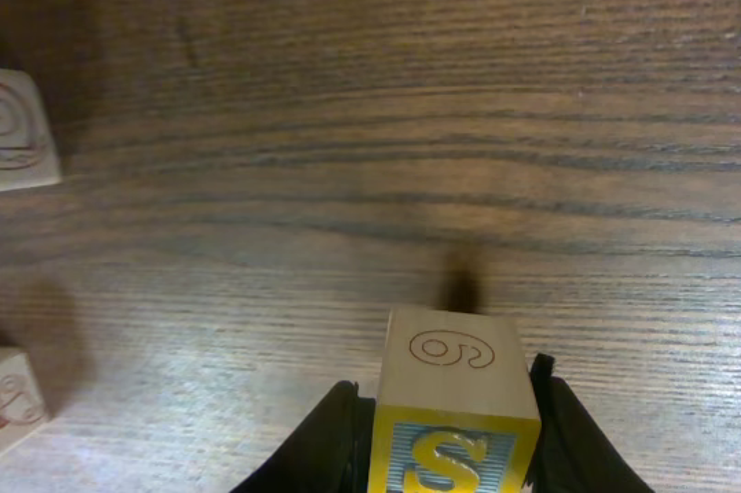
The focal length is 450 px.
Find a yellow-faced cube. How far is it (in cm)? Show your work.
Position in the image: (458, 411)
Opposite edges: (378, 398), (538, 414)
Span in pixels = √((538 - 378)² + (414 - 398)²) = 161 px
Physical span ≈ 2.9 cm
Distance from the camera = focal length × physical span / span in pixels = 450 × 2.9 / 161 = 8.1 cm
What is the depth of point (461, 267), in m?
0.118
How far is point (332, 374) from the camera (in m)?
0.133
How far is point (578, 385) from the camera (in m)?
0.122
